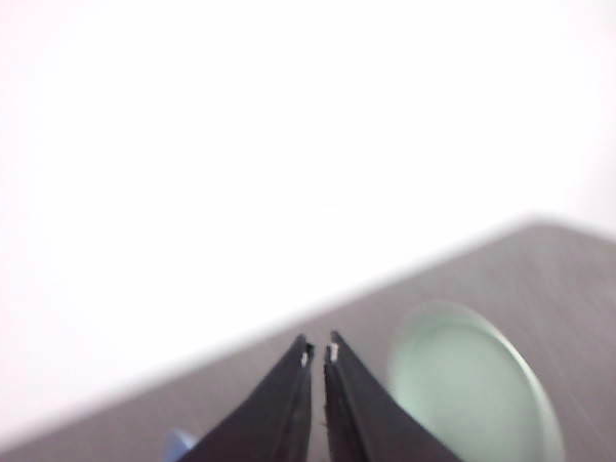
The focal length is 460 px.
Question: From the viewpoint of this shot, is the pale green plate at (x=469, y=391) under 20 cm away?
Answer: No

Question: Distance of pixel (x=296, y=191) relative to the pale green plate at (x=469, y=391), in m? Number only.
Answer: 0.427

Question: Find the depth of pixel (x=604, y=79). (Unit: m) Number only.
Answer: 1.017

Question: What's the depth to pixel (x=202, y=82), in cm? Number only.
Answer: 66.7

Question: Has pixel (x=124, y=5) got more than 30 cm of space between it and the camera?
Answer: Yes

